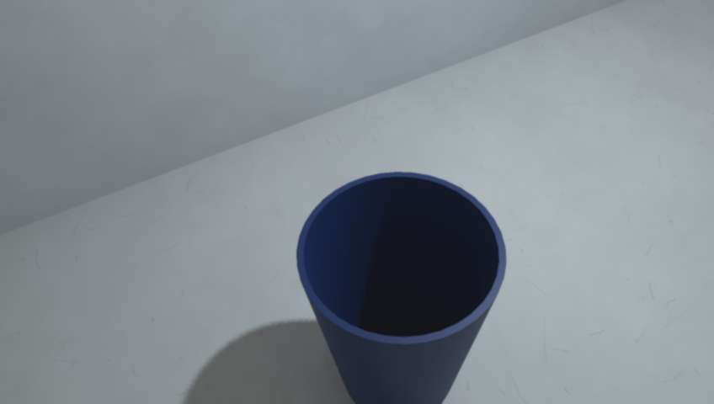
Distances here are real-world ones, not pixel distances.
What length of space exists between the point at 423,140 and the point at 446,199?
18.0cm

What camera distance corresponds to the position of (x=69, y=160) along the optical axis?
0.418m

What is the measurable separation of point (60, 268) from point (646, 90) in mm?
439

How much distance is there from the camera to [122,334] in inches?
15.04

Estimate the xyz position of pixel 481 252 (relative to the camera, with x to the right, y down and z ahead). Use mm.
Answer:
(56, 23, 294)

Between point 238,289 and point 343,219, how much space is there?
122mm

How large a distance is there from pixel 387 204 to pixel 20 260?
0.844 ft

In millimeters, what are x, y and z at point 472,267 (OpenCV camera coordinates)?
(55, 31, 306)

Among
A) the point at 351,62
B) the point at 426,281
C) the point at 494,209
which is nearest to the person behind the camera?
the point at 426,281

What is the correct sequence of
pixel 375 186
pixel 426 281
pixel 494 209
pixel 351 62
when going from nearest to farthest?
pixel 375 186
pixel 426 281
pixel 494 209
pixel 351 62

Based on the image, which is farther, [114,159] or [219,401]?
[114,159]

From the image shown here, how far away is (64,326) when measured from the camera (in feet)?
1.270

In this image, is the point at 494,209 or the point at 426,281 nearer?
the point at 426,281

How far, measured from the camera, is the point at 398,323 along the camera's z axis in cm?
37.5

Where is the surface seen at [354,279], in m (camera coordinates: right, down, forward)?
(-0.001, 0.040, 0.339)

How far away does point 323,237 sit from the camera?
0.983ft

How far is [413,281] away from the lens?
13.79 inches

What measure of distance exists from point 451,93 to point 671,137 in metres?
0.162

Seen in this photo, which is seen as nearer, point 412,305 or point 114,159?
point 412,305

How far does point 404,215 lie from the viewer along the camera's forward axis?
0.317 meters

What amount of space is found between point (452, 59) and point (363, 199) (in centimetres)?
25.5

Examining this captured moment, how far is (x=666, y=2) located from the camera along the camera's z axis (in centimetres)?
57.1

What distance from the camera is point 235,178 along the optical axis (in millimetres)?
458
